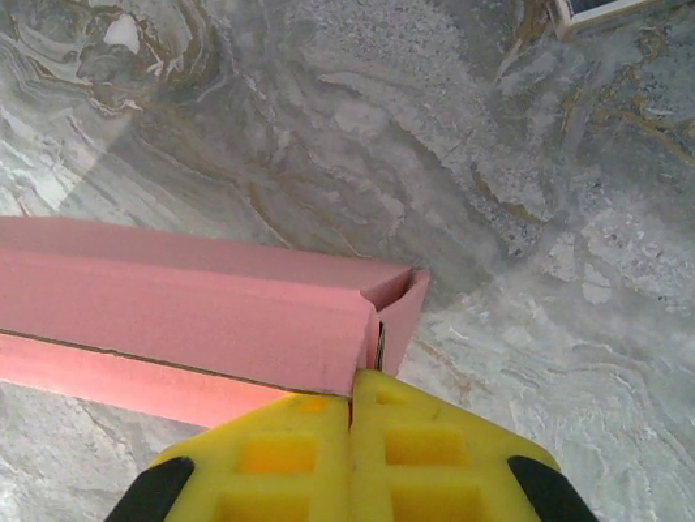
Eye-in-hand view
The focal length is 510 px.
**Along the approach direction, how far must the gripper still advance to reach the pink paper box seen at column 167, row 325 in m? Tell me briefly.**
0.010 m from the fingertips.

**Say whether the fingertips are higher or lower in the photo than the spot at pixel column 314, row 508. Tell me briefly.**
The fingertips are higher in the photo.

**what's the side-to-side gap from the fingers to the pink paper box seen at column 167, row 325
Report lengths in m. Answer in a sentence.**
I'd say 0.035 m to the left.

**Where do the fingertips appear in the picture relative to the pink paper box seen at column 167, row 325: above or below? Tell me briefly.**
The fingertips appear below the pink paper box seen at column 167, row 325 in the picture.

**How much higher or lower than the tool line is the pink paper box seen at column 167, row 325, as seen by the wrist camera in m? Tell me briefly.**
Approximately 0.010 m up.

